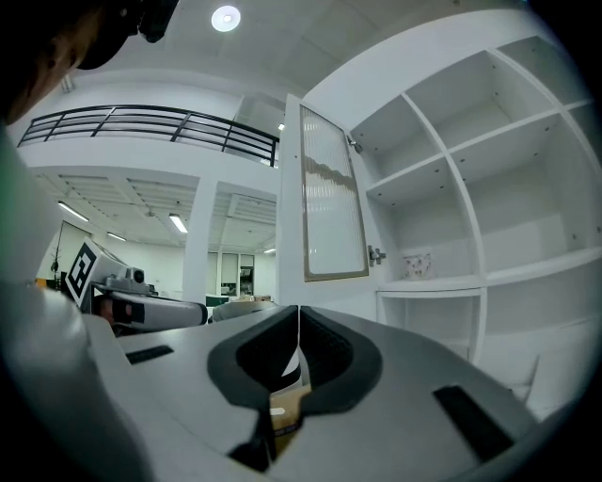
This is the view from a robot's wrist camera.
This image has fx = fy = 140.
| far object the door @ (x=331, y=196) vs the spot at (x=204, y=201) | spot at (x=204, y=201) |
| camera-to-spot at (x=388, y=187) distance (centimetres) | 40.7 |
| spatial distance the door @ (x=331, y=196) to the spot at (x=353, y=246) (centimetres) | 13.7 |
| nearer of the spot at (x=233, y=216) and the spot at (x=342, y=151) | spot at (x=342, y=151) |
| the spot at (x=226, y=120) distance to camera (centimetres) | 181.2 |
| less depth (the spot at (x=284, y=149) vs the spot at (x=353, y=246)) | spot at (x=284, y=149) |
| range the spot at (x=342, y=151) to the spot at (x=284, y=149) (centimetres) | 24.7 |
